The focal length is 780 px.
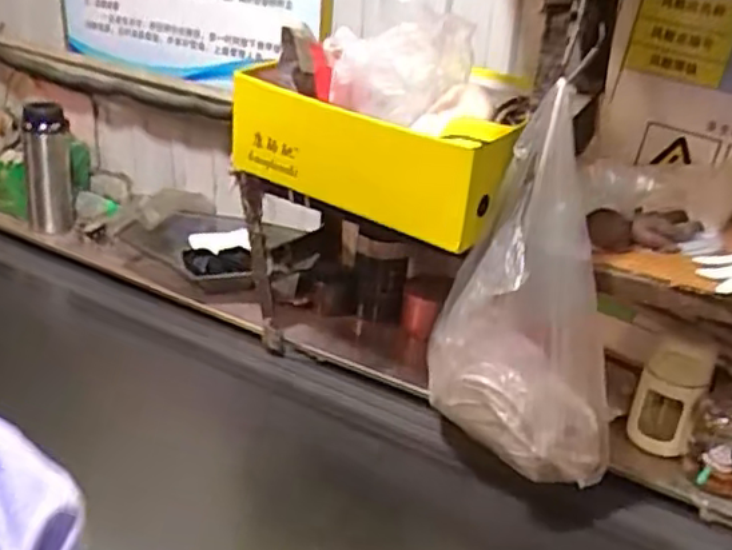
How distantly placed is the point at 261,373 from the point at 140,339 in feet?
0.60

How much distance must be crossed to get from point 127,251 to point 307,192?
19.39 inches

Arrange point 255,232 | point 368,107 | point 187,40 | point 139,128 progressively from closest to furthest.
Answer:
point 368,107, point 255,232, point 187,40, point 139,128

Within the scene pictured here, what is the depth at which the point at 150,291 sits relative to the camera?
1.26 meters

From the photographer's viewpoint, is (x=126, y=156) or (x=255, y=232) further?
(x=126, y=156)

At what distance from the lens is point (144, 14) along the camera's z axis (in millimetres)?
1316

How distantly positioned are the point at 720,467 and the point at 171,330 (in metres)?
0.77

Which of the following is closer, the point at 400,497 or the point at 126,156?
the point at 400,497

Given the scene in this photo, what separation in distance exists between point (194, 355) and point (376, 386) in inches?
10.32

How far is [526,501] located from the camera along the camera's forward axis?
89.9cm

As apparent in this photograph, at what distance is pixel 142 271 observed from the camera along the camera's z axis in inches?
50.48

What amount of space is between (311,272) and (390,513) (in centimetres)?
47.4

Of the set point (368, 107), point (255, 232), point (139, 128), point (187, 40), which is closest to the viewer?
point (368, 107)

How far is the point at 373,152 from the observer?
0.84 m

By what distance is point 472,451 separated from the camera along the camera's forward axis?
949 millimetres

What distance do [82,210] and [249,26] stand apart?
493 millimetres

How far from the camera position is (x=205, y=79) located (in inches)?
51.53

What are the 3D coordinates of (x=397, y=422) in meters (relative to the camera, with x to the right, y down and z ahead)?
(0.040, 0.190, 0.998)

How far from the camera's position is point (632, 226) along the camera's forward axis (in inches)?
34.53

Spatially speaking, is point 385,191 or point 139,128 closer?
point 385,191

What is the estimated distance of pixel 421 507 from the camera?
0.88 meters

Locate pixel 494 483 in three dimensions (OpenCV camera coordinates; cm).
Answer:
(15.1, 24.6, 91.6)

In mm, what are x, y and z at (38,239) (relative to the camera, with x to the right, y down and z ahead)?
(-589, -64, 1376)
